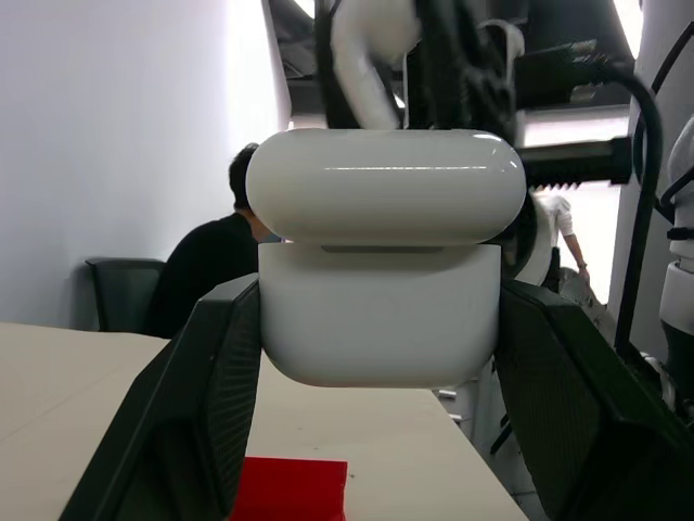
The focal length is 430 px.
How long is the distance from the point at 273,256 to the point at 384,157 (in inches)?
1.20

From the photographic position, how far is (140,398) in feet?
0.204

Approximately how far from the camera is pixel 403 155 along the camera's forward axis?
7.4cm

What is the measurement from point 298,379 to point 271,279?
2.1cm

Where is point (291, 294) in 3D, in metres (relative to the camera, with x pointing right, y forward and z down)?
(-0.011, 0.085, 0.006)

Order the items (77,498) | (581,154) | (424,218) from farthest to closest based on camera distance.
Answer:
(581,154)
(424,218)
(77,498)

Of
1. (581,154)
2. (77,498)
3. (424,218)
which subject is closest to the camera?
(77,498)

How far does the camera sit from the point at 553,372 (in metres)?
0.067

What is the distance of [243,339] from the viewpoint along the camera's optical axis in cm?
7.7

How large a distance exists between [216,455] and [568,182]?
0.412 feet

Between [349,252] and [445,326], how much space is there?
24 millimetres

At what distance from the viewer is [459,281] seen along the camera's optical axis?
0.275ft

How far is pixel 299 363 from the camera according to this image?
0.086m

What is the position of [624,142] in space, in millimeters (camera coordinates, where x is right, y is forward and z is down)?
(81, 124, -35)

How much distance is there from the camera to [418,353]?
84 millimetres

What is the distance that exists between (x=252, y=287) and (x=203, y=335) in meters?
0.021

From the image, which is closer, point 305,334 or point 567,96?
point 305,334

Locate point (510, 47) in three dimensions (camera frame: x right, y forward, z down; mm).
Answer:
(61, 157, -80)

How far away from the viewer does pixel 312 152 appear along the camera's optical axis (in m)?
0.074

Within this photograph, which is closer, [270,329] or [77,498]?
[77,498]

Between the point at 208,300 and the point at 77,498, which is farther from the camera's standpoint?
the point at 208,300

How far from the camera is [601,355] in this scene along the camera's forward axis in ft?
0.208

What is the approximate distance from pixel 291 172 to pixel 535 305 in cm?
4.9
